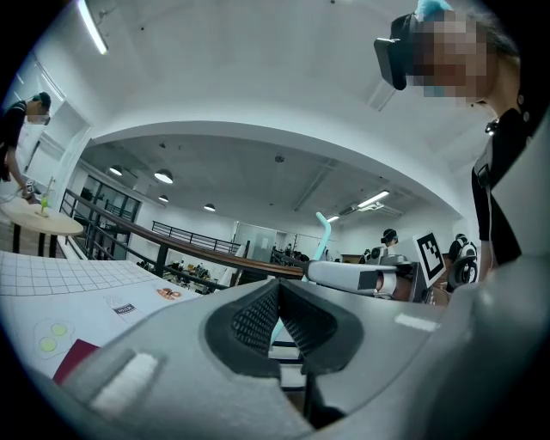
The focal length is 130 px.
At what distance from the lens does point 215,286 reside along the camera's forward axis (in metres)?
0.772

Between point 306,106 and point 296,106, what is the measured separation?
0.449 feet

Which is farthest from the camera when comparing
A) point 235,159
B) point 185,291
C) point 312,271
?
point 235,159

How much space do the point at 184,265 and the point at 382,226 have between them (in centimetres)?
859.2

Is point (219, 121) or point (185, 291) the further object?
point (219, 121)

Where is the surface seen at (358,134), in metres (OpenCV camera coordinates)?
(0.916, -0.931, 1.156)

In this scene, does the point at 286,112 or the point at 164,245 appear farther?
the point at 286,112

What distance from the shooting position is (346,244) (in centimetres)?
539.9

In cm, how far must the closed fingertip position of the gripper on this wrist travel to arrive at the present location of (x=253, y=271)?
79.6

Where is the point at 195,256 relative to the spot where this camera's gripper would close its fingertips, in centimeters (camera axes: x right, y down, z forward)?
(-57.0, 21.6, 68.7)

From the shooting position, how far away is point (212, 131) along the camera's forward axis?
45.33 inches

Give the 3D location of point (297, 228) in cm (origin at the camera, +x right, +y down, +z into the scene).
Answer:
(89.6, 43.6, 541.5)

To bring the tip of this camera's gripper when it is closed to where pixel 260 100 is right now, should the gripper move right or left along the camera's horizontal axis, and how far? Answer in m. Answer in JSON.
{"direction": "left", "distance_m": 0.183}

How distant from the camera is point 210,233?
516.6 cm

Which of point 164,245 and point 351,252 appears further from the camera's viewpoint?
point 351,252

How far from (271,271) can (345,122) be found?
1707 millimetres

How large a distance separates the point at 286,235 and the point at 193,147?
4.563m

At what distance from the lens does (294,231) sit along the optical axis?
17.590 feet

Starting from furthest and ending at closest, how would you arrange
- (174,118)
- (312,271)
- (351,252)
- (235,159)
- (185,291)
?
(351,252) > (235,159) > (174,118) > (185,291) > (312,271)

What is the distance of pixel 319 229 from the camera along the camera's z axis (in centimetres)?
550.6

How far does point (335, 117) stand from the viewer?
3.898 feet

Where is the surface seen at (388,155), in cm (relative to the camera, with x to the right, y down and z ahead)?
(129.1, -71.3, 113.0)

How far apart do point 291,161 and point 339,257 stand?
4.873 meters

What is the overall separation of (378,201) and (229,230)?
5.466 metres

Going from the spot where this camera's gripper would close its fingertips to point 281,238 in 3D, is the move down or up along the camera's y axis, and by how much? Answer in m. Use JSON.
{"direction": "down", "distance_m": 0.817}

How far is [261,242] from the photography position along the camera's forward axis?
18.204 feet

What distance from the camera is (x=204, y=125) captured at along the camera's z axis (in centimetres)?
107.6
